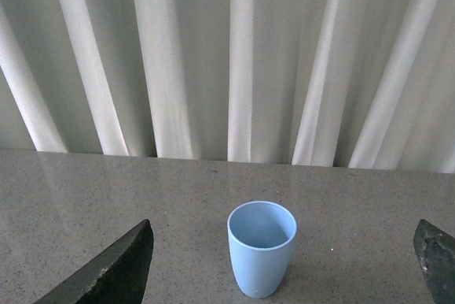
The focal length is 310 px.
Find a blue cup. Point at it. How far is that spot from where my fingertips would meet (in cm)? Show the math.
Where the fingertips would meet: at (278, 231), depth ≈ 10.2 cm
Blue cup: at (261, 227), depth ≈ 40.2 cm
Forward = object depth - fingertip depth = 40.2 - 10.2 = 30.0 cm
Right of the fingertips ≈ 0.4 cm
Down from the fingertips ≈ 5.8 cm
Straight-line distance = √(forward² + right² + down²) = √(30.0² + 0.4² + 5.8²) = 30.6 cm
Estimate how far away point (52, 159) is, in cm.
66.2
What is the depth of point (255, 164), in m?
0.66
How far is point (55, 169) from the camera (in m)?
0.63
